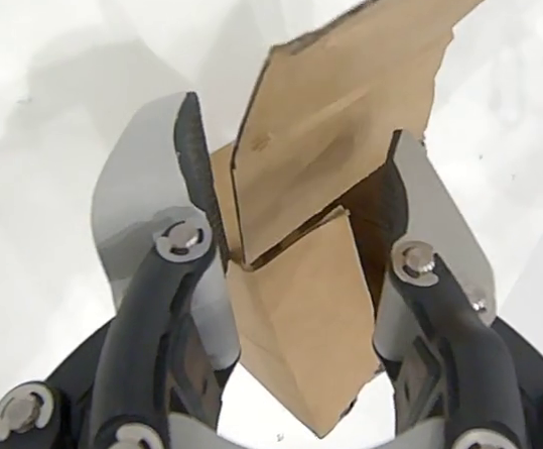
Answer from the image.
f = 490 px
what depth is point (256,69) at
[A] 10.6 centimetres
[B] 5.4 centimetres
[C] 2.7 centimetres
[D] 20.9 centimetres
=> D
Distance from point (25,211) to point (256,69)?
[A] 4.9 centimetres
[B] 10.8 centimetres
=> B
From where the camera sits, does point (40,54) lie nearer than point (468,165)?
[A] No
[B] Yes
=> B
